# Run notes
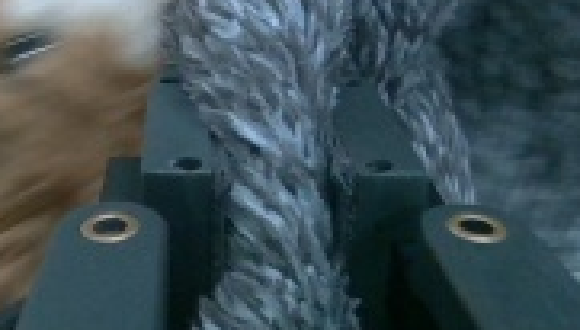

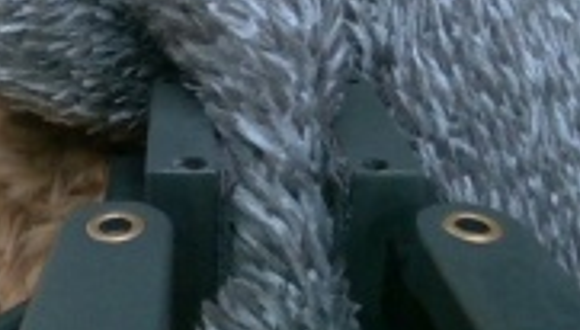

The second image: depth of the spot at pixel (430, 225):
8.0 centimetres
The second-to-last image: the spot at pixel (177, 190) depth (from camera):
8.2 centimetres
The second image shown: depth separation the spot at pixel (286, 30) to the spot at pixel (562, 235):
2.8 centimetres
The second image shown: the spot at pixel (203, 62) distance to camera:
9.6 centimetres
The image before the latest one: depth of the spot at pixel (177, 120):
9.3 centimetres
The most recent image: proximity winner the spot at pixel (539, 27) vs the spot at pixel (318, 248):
The spot at pixel (318, 248)
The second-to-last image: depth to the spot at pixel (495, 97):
13.9 centimetres
